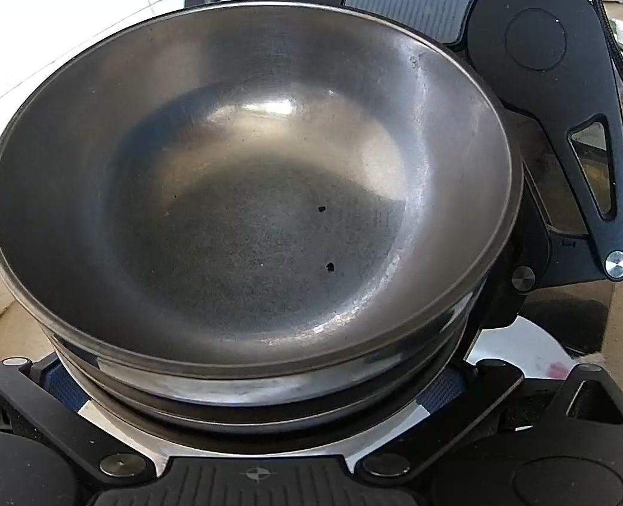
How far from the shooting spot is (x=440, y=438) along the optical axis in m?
0.070

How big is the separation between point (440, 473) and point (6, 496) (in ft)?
0.211

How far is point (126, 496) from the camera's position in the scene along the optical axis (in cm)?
5.2

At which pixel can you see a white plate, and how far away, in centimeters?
(533, 352), 22.3 centimeters

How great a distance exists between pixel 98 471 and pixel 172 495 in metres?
0.013

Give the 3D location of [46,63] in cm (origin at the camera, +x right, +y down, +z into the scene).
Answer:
(-25.0, -18.1, 34.3)

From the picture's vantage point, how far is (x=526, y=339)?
9.02 inches

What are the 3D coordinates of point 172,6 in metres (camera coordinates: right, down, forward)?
(-0.155, -0.287, 0.443)

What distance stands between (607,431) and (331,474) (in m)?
0.051

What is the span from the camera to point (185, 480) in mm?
57

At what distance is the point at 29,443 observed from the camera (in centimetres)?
5.8

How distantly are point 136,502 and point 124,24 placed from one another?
0.479 meters

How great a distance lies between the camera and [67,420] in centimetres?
6.8

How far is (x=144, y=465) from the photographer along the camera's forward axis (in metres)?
0.060

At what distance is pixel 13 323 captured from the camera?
351 mm
